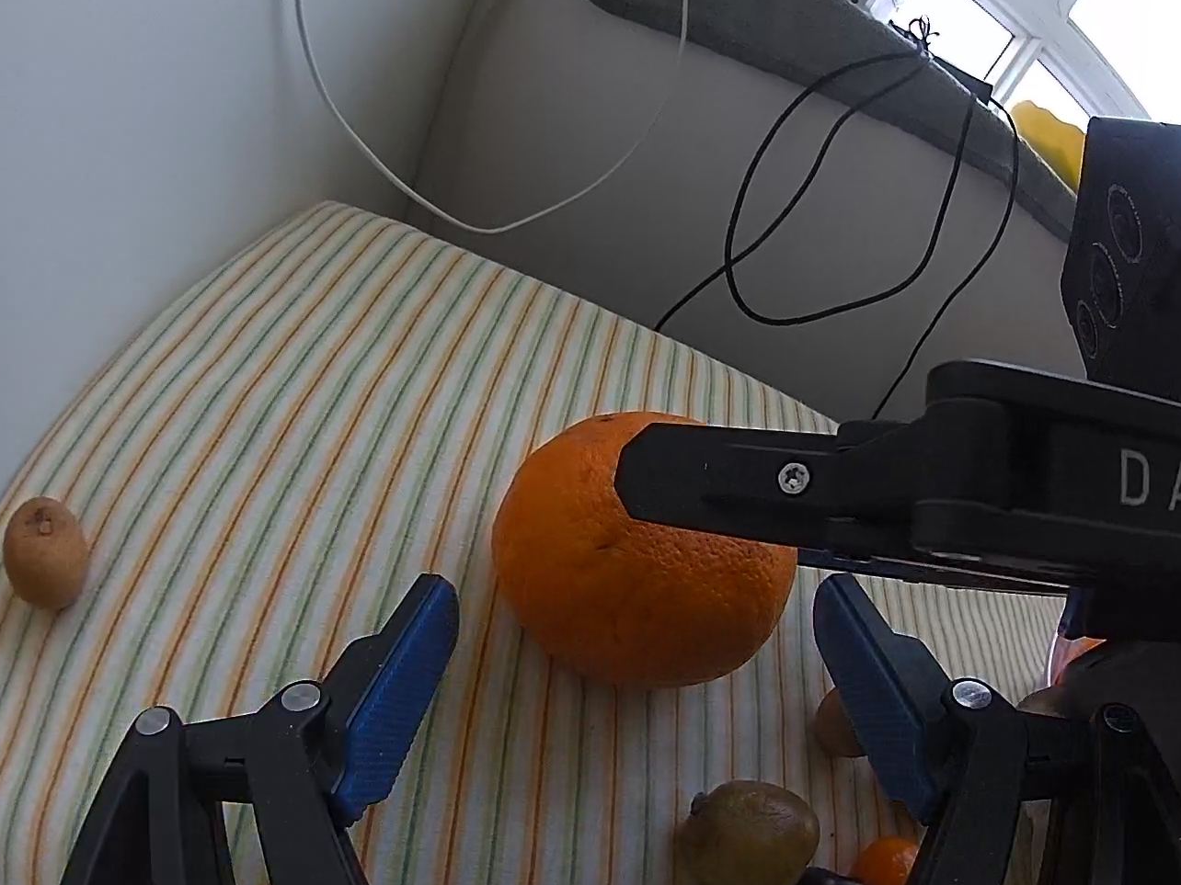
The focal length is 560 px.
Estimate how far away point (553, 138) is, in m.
0.324
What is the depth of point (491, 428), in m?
0.177
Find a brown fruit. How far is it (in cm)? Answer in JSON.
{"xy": [833, 730], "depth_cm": 14.3}
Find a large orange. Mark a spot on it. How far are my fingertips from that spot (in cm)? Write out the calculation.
Where the fingertips would meet: at (634, 574), depth ≈ 13.1 cm
Large orange: at (619, 597), depth ≈ 10.8 cm
Ahead = object depth - fingertip depth = 10.8 - 13.1 = -2.3 cm
Right of the fingertips ≈ -0.3 cm
Down from the fingertips ≈ -0.1 cm
Total distance = sqrt(ahead^2 + right^2 + down^2) = sqrt((-2.3)^2 + (-0.3)^2 + (-0.1)^2) = 2.3 cm
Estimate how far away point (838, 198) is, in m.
0.324
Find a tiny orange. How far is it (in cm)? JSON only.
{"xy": [885, 867], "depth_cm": 11.5}
